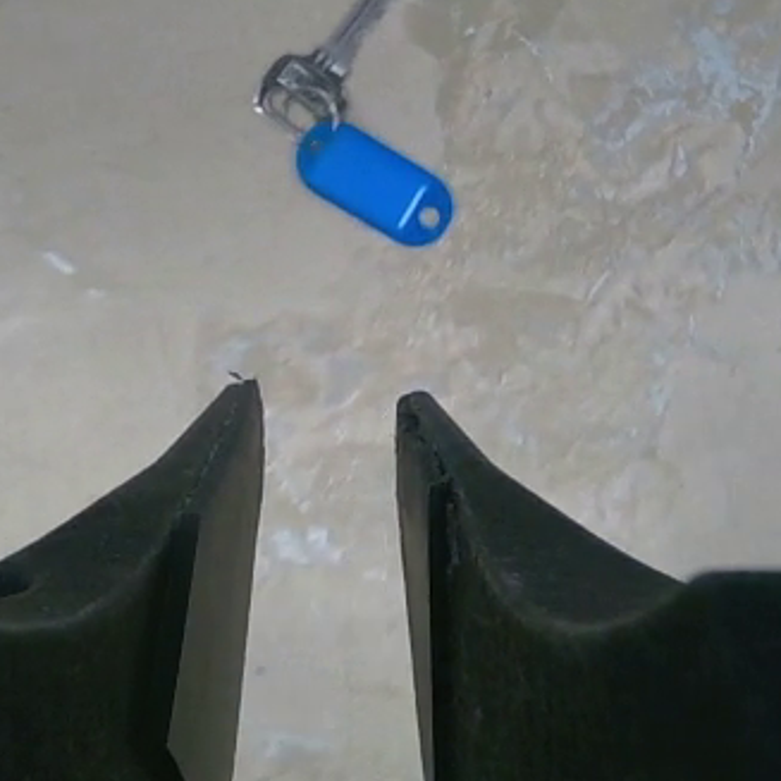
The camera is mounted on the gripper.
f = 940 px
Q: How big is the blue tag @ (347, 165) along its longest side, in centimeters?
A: 4.9 cm
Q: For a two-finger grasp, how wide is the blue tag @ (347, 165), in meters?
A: 0.022 m
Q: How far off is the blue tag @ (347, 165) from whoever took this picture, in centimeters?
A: 26.9 cm
